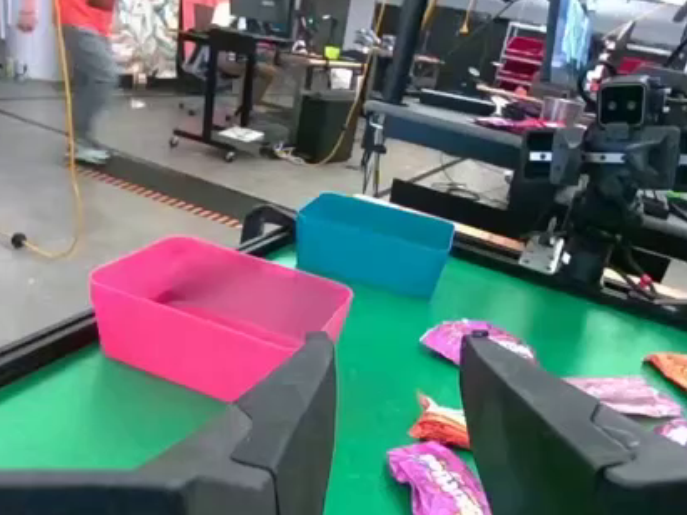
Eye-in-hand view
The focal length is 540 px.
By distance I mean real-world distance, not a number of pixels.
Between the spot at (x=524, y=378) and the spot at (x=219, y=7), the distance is 4.35 metres.
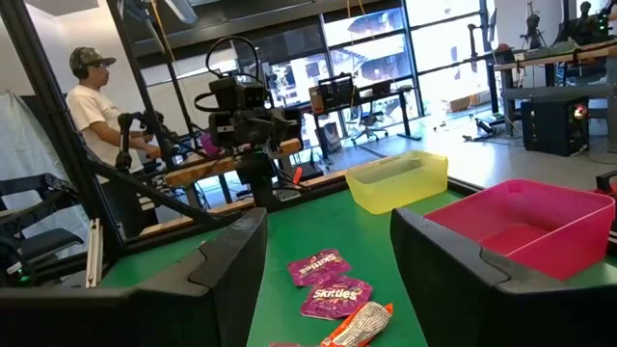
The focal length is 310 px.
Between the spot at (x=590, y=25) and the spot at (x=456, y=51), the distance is 1.72 metres.
